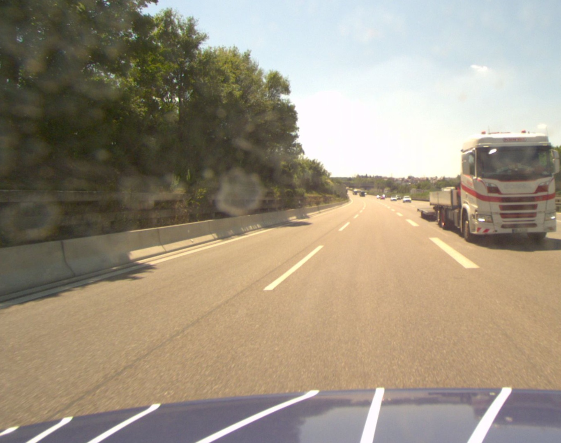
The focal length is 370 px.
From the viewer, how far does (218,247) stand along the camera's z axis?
14.9 m

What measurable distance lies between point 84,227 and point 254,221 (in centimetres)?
1032

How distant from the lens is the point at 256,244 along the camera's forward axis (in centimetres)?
1506

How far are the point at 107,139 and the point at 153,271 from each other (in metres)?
7.04

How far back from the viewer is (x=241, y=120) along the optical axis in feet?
85.6

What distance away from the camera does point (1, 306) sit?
8069 millimetres

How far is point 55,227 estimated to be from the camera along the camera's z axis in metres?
11.1

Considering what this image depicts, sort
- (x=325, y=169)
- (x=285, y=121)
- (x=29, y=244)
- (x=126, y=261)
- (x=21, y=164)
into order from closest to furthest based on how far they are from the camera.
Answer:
(x=29, y=244) < (x=126, y=261) < (x=21, y=164) < (x=285, y=121) < (x=325, y=169)

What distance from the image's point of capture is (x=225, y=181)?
2359cm

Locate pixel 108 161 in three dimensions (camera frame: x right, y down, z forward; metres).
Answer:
(-5.97, -2.27, 16.02)

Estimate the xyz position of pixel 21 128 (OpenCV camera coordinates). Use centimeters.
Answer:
(-701, -272, 1298)

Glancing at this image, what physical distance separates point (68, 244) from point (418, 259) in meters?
8.97

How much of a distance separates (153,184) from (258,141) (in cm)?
1314

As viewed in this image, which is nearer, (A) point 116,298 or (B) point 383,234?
(A) point 116,298

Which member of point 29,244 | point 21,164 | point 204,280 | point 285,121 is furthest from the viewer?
point 285,121

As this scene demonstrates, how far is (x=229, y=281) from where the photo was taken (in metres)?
8.54

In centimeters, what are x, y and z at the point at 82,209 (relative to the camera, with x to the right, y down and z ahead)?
(-534, -39, 1267)

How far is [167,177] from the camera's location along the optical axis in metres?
18.5

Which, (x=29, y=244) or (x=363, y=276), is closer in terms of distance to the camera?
(x=363, y=276)

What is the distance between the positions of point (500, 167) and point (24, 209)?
14801mm

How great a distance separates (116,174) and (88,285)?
7.54 metres

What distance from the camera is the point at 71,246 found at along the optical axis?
1007 centimetres

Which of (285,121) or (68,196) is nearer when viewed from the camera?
(68,196)
